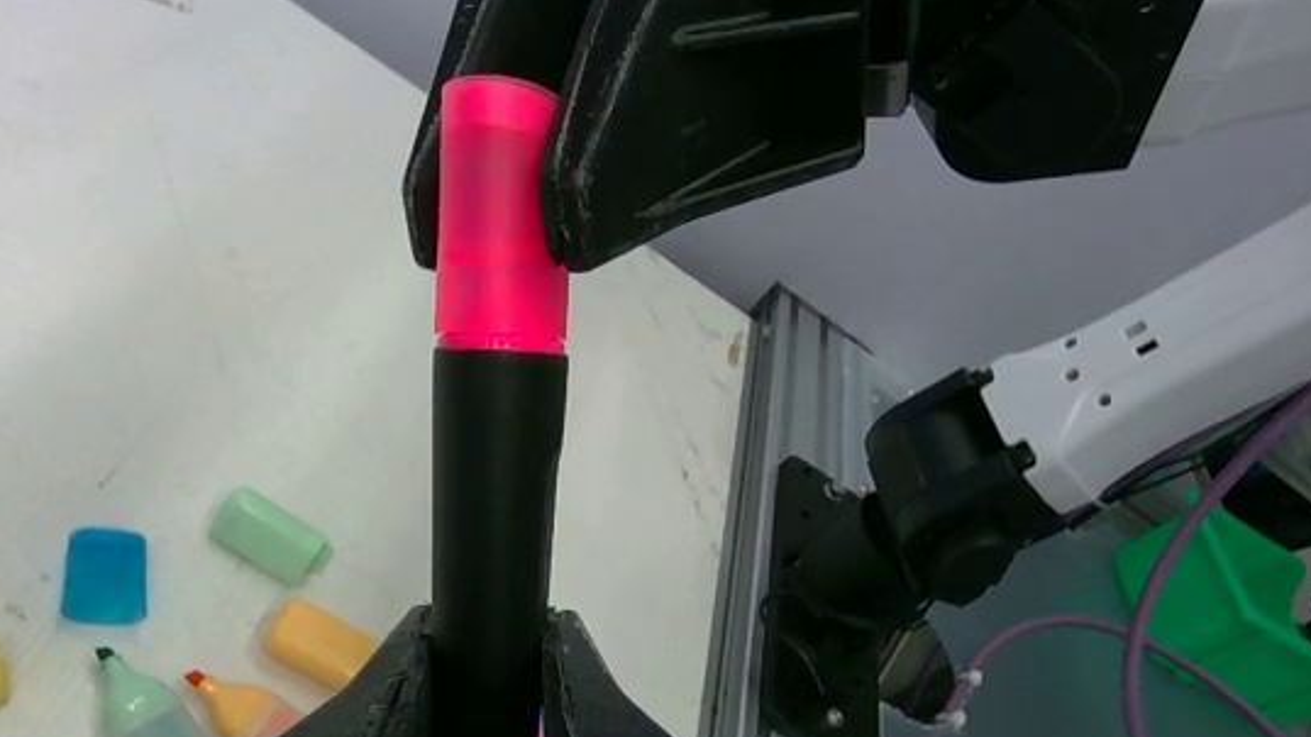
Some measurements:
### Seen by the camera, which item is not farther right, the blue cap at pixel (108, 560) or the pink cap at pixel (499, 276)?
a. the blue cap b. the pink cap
a

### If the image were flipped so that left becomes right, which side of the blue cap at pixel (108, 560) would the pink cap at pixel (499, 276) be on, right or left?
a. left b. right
a

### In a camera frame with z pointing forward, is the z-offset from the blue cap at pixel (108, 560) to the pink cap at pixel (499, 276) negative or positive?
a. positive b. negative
b

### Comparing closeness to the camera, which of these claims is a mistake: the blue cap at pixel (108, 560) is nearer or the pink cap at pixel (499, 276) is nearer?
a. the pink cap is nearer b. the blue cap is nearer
b

